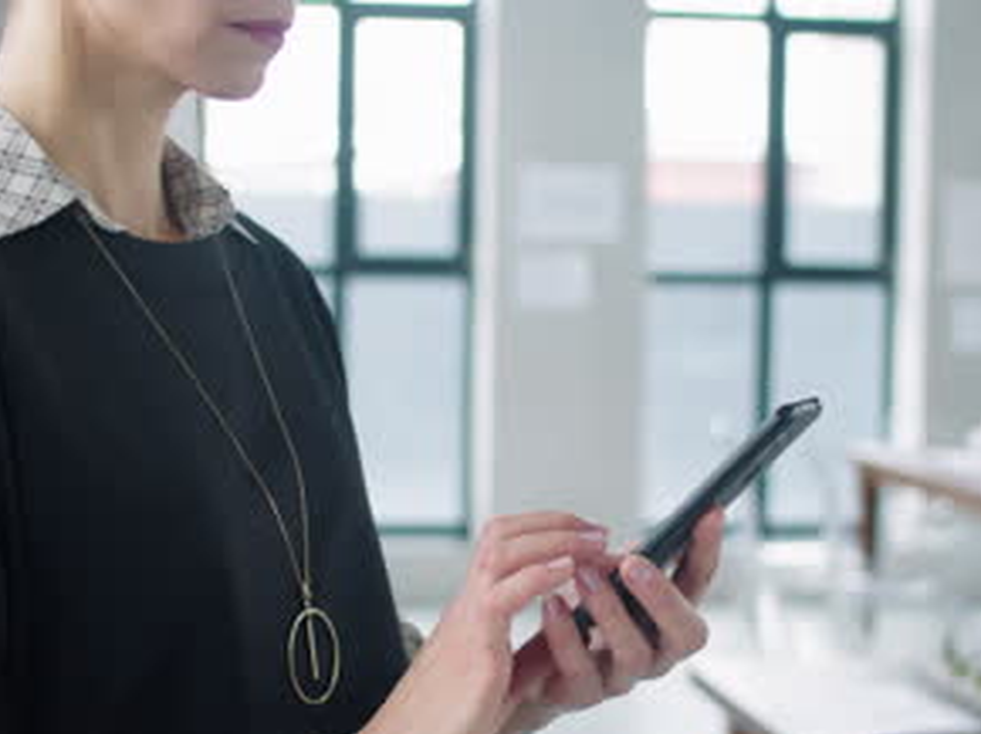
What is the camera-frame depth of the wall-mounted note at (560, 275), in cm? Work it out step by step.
Opposite edges: (514, 279), (596, 279)
Physical span across the view ≈ 35.0 cm
Span in pixels = 596 − 514 = 82 px
Focal length ≈ 1770 px
Depth = focal length × physical span / span in pixels = 1770 × 35.0 / 82 = 755.5 cm
